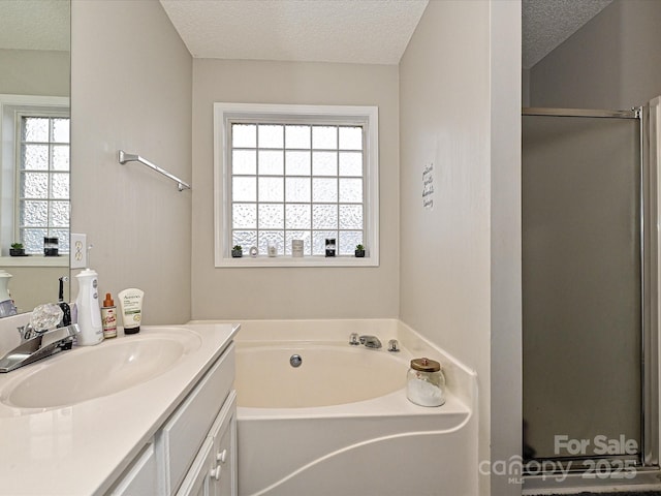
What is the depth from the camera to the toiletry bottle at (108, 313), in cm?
107.7
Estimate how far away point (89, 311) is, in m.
1.000
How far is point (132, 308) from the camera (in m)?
1.152
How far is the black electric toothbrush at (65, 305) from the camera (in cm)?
94.3
